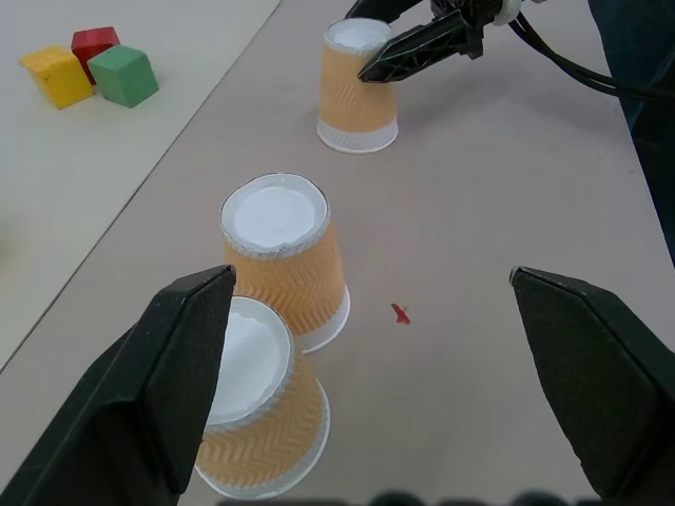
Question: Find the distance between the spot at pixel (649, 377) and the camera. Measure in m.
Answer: 0.060 m

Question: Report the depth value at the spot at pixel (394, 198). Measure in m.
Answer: 0.320 m

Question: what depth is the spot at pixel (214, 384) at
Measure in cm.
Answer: 8.8 cm

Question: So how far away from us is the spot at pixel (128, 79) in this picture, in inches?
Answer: 15.5 in

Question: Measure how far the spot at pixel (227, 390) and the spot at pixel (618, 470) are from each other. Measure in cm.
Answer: 11.7 cm

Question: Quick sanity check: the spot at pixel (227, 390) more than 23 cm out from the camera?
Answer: No

